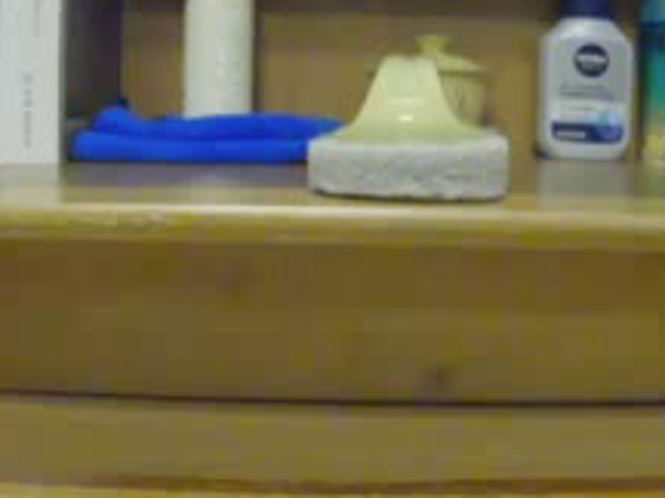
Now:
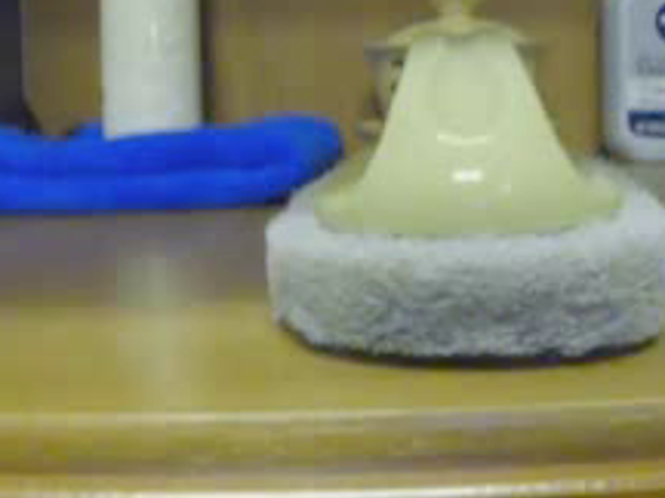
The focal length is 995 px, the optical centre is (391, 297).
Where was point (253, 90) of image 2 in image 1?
[288, 94]
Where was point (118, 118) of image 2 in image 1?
[194, 107]
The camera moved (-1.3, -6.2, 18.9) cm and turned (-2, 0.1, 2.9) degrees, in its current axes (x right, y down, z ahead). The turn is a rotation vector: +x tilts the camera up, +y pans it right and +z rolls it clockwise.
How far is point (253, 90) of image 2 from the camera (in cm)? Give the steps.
In image 1: (288, 94)
Lens distortion: too large to triangulate
Estimated depth ≈ 46.6 cm
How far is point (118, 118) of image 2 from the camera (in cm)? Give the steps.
In image 1: (194, 107)
Lens distortion: too large to triangulate
Estimated depth ≈ 41.6 cm
